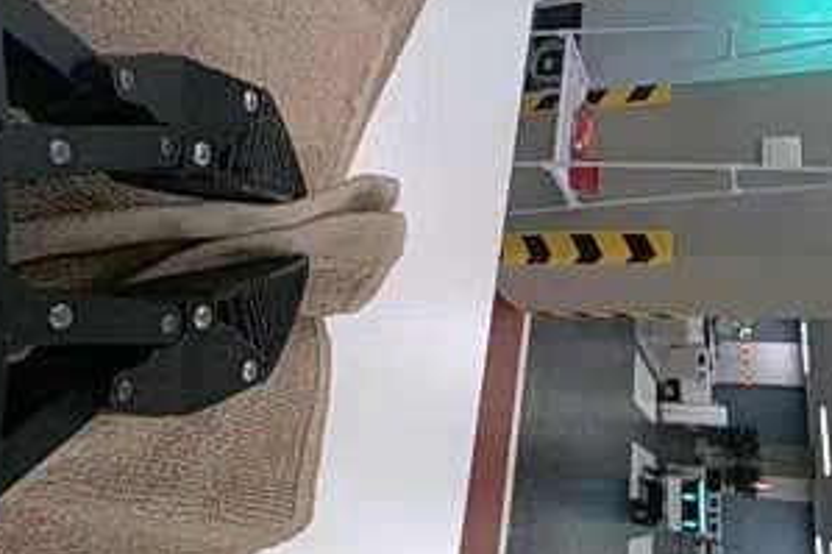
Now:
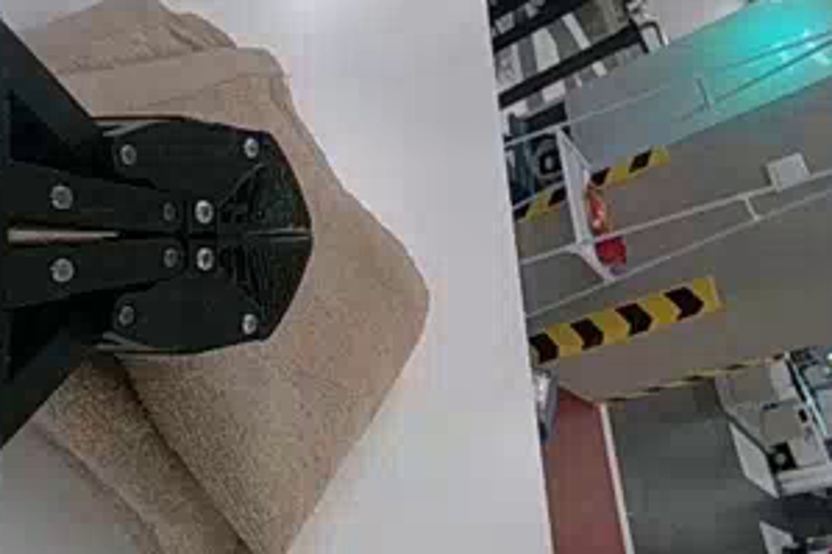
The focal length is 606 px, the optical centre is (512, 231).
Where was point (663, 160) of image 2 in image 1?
[664, 100]
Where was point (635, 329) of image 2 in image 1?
[583, 260]
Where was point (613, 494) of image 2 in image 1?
[513, 395]
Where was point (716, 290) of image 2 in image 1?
[672, 246]
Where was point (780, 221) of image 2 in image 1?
[757, 200]
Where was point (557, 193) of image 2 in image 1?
[548, 99]
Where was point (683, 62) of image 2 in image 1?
[712, 3]
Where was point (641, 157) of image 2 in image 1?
[643, 89]
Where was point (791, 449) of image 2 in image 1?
[681, 386]
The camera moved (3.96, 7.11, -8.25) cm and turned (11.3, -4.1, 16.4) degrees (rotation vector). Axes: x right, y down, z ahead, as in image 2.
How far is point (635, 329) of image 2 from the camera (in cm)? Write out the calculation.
Match in image 1: (583, 260)
Lens distortion: small
Without the rotation = (583, 260) rotated by (-11.3, 4.1, -16.4) degrees = (652, 353)
Parallax in y = 353 - 329 = 24 px
Pixels from centre = 353 - 231 = 122 px
Depth = (focal length * move down - pixels from centre * move ahead) / parallax = (606 * 7.11 - 122 * (-8.25)) / 24 = (4308.66 - (-1006.5)) / 24 = 5315.16 / 24 = 221.5 cm
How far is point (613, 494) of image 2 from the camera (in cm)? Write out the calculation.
Match in image 1: (513, 395)
Lens distortion: small
Without the rotation = (513, 395) rotated by (-11.3, 4.1, -16.4) degrees = (626, 518)
Parallax in y = 518 - 494 = 24 px
Pixels from centre = 518 - 231 = 287 px
Depth = (focal length * move down - pixels from centre * move ahead) / parallax = (606 * 7.11 - 287 * (-8.25)) / 24 = (4308.66 - (-2367.75)) / 24 = 6676.41 / 24 = 278.2 cm
